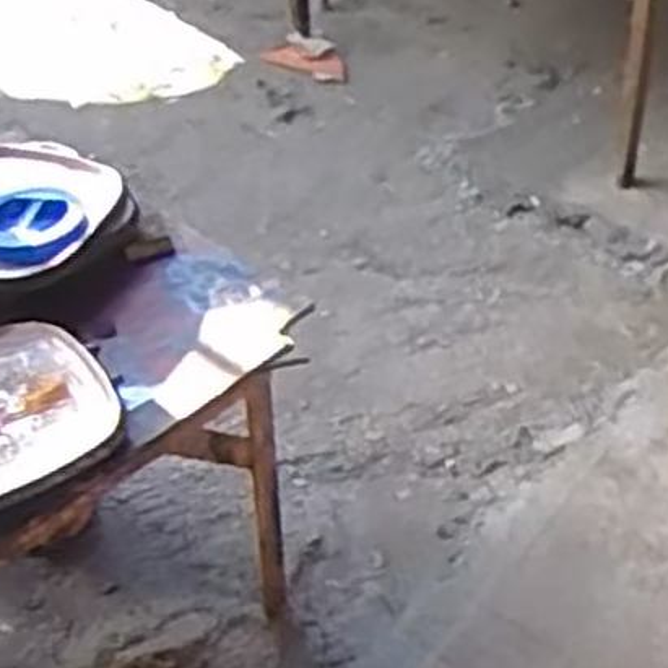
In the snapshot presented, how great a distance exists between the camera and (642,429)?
2.28m

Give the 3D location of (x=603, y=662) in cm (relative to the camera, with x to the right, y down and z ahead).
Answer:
(42.2, 51.3, 189.3)

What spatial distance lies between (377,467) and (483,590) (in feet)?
1.25

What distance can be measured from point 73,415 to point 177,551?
0.72m

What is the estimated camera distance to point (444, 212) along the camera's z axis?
9.453 ft

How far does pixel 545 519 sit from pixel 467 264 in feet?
2.47

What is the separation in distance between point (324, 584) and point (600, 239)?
44.12 inches

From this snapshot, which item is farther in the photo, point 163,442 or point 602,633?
point 602,633

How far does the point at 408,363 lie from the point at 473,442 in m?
0.27

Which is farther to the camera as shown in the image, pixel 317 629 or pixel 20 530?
pixel 317 629

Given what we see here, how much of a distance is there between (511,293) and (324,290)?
0.41m

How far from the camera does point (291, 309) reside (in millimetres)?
1726

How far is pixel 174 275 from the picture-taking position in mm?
1774

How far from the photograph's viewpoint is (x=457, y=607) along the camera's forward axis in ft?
6.57

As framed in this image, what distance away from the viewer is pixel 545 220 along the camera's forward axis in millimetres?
2839

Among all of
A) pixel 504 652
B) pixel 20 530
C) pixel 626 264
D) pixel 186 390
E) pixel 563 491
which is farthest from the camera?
pixel 626 264

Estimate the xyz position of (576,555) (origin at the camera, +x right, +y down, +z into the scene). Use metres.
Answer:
(0.411, 0.375, 2.064)

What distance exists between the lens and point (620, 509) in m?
2.13

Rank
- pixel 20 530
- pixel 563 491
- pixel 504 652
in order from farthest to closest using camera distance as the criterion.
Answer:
1. pixel 563 491
2. pixel 504 652
3. pixel 20 530

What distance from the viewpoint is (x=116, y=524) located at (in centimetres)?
222.5

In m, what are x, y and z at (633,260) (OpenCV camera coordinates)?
(0.654, -0.159, 2.693)

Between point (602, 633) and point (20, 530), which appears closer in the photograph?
point (20, 530)

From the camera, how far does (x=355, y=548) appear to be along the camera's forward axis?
2.14 metres
